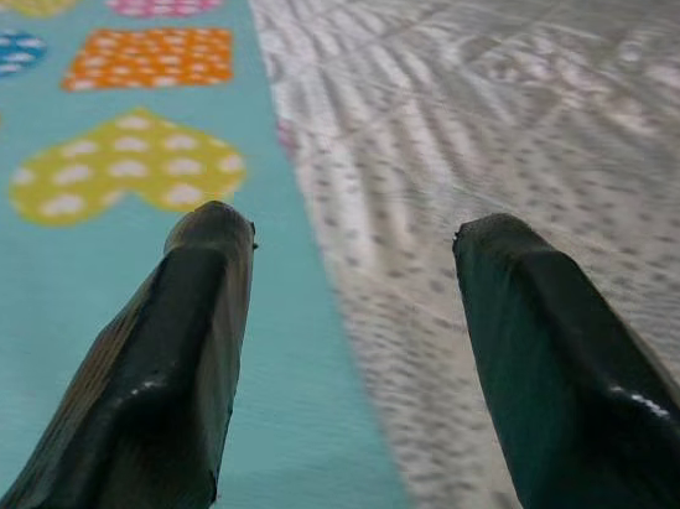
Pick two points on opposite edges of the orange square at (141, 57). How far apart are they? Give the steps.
True size ≈ 13.4 cm
Endpoints: (73, 61), (231, 54)
Apparent size = sqrt((231 - 73)^2 + (61 - 54)^2) = 158 px
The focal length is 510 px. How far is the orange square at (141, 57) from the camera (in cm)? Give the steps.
Depth = focal length * true size / apparent size = 510 * 13.4 / 158 = 43.3 cm
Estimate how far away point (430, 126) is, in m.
0.383
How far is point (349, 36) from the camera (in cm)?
53.0
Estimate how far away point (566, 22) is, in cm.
62.2
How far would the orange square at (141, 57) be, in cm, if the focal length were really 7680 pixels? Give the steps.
Depth = focal length * true size / apparent size = 7680 * 13.4 / 158 = 651.3 cm
